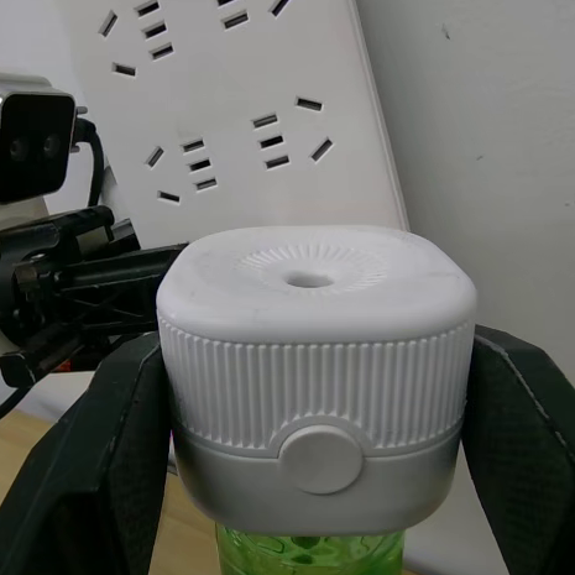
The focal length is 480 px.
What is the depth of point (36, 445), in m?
0.065
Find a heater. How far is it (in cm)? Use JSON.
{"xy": [314, 351], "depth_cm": 7.1}
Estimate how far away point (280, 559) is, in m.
0.090
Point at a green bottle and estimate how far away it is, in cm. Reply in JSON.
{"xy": [308, 558], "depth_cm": 8.9}
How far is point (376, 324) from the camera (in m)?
0.071
